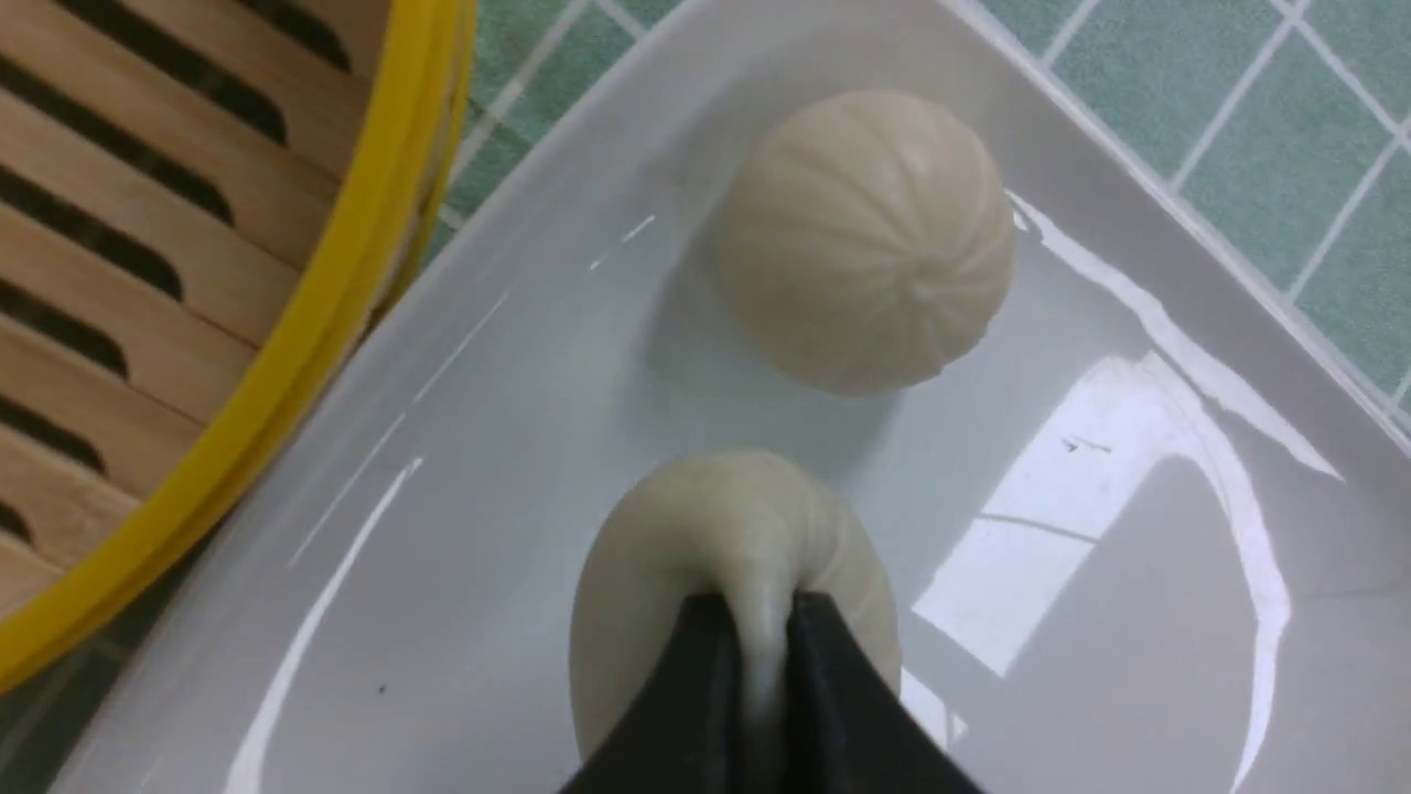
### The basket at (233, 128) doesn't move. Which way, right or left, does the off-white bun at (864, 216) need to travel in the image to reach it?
Left.

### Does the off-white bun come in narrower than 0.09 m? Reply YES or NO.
YES.

